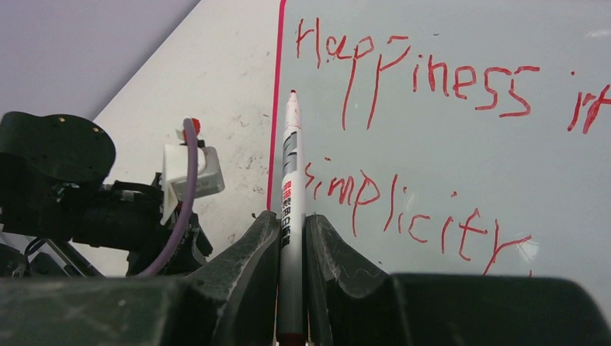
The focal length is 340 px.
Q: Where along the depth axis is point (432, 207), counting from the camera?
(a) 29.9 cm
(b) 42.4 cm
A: a
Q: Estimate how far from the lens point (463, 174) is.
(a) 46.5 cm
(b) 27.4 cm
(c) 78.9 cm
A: b
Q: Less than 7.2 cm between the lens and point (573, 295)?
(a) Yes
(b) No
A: a
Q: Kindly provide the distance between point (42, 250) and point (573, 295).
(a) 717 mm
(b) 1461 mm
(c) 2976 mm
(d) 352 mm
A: a
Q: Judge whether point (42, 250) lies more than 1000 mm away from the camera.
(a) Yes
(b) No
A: b
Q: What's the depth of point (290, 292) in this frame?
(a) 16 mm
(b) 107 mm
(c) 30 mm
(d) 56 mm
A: b
